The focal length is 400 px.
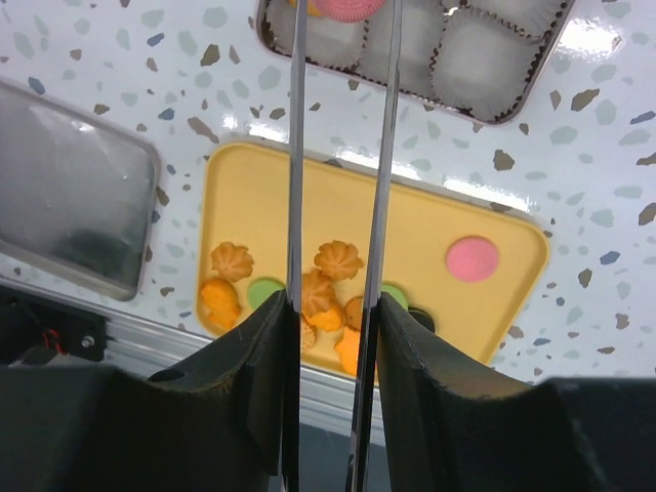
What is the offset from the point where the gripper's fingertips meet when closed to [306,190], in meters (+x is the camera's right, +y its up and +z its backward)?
(-0.024, 0.073, -0.208)

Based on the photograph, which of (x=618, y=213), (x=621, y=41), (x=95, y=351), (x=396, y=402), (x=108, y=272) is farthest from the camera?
(x=95, y=351)

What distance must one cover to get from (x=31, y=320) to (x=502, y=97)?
1.754ft

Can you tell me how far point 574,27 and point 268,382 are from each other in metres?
0.318

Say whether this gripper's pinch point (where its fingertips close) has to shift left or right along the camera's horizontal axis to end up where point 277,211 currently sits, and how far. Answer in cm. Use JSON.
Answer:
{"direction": "left", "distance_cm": 5.3}

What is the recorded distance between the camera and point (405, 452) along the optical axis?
0.081 meters

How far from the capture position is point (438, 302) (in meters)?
0.391

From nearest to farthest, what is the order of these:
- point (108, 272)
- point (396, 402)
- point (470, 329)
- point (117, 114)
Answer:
1. point (396, 402)
2. point (117, 114)
3. point (470, 329)
4. point (108, 272)

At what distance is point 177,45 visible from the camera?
31.8cm

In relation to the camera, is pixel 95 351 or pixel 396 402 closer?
pixel 396 402

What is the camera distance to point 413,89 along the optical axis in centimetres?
30.1

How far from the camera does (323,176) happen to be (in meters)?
0.350

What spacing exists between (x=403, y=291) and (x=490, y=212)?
110 millimetres

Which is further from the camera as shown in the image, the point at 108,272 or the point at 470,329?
the point at 108,272

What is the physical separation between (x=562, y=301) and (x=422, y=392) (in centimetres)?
36.9

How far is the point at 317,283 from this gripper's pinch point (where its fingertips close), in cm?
23.7

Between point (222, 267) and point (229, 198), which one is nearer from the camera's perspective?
point (229, 198)

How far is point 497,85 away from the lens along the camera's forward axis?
280 mm

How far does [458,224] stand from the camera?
352mm

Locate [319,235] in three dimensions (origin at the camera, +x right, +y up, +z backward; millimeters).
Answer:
(-16, 16, -376)

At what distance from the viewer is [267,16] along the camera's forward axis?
26.5cm

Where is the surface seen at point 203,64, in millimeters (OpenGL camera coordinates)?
(-107, 151, -322)

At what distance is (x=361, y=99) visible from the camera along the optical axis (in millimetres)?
318

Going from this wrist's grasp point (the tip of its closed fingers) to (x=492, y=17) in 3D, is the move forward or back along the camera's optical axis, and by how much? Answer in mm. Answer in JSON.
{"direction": "forward", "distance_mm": 105}

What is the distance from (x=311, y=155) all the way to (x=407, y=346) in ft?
0.906

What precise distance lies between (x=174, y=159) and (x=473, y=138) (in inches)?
10.21

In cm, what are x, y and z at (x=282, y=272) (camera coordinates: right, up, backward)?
(-5.3, -2.0, -40.2)
